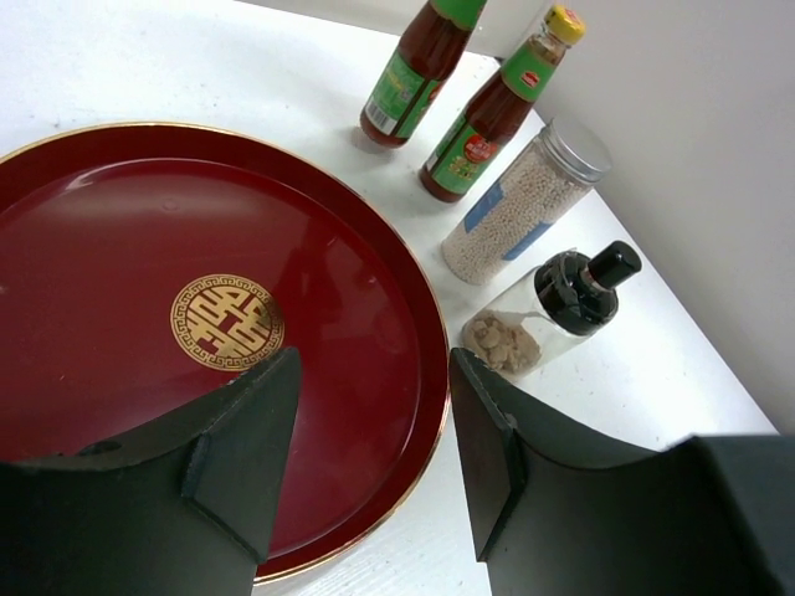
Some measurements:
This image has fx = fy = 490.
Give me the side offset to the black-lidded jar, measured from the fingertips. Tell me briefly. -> Roughly 122 millimetres right for the black-lidded jar.
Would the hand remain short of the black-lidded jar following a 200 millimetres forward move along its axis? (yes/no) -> No
